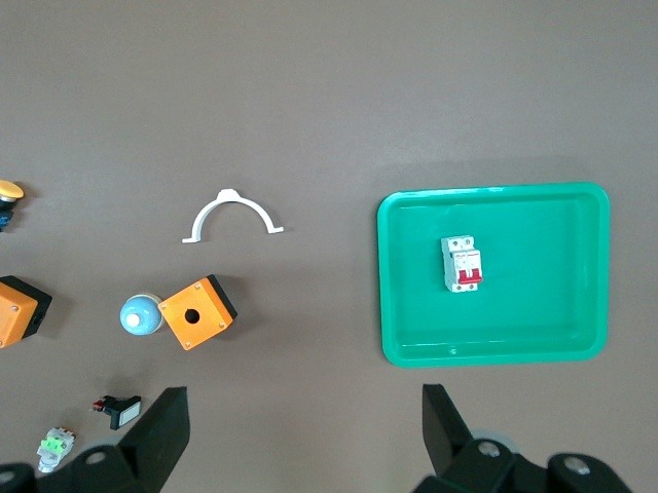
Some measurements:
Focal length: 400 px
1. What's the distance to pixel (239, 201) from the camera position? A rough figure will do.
60 cm.
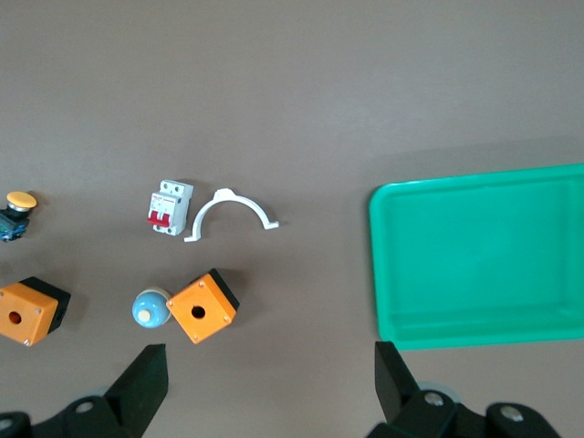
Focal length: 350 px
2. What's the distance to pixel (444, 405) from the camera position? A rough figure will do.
10 cm.
